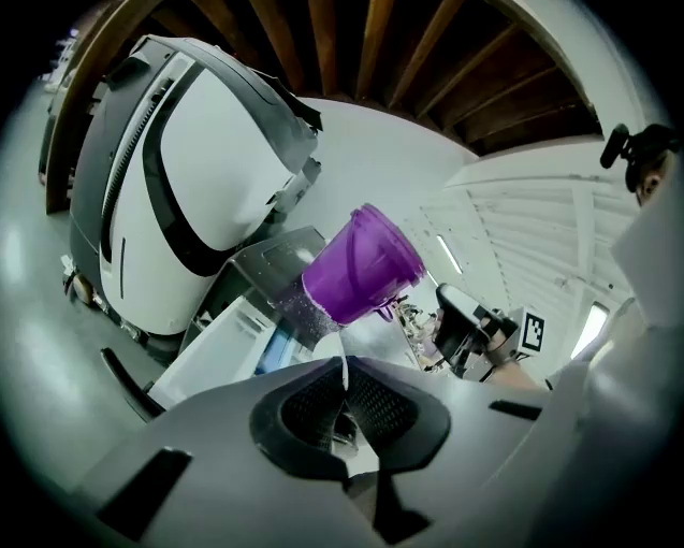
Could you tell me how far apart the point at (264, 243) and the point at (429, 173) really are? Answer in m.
1.70
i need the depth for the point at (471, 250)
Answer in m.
2.75
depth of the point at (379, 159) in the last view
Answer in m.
1.24
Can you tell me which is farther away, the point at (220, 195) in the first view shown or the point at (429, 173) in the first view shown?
point at (429, 173) in the first view shown
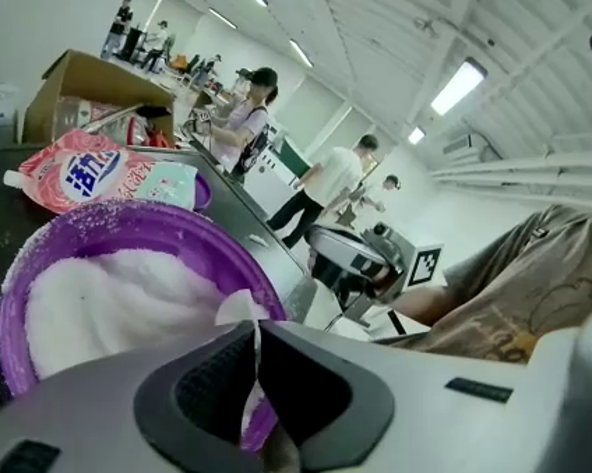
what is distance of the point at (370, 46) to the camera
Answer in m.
2.45
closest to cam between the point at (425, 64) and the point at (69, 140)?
point at (69, 140)
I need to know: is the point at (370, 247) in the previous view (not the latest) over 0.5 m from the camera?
No.
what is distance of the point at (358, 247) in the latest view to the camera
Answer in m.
0.26
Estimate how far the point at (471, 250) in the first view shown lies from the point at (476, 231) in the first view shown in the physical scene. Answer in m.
0.65
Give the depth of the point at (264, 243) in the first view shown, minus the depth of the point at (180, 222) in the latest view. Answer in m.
0.10
